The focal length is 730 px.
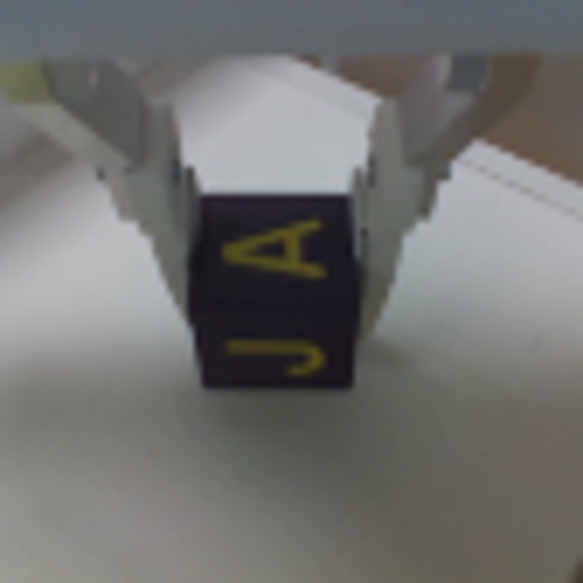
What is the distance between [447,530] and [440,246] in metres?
0.090

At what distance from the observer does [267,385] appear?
192 millimetres

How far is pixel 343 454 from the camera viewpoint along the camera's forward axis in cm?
18.5

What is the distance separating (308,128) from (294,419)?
0.117 m

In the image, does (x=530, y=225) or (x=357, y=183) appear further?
(x=530, y=225)

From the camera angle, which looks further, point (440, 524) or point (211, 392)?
point (211, 392)

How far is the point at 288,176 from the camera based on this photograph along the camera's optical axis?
247 millimetres

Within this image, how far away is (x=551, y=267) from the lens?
223 mm

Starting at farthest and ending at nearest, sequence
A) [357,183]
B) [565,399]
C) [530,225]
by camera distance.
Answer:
[530,225]
[565,399]
[357,183]

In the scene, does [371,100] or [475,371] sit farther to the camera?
[371,100]

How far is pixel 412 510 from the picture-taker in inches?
6.94

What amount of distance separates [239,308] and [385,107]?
5.4 cm

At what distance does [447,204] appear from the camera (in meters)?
0.239

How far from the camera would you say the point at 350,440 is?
0.187 meters

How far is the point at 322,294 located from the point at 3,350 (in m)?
0.096

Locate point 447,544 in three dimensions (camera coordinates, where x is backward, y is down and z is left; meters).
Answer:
(-0.171, 0.059, -0.035)

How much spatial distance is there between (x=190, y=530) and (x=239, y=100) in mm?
162

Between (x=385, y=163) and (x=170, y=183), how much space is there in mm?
44

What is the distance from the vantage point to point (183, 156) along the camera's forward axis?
25.3cm

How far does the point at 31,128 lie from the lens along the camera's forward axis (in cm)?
25.1

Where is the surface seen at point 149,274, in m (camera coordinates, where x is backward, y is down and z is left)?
(-0.220, -0.006, 0.045)

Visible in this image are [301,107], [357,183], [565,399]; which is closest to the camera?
[357,183]

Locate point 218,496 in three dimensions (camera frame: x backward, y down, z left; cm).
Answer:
(-17.8, 5.0, 1.9)
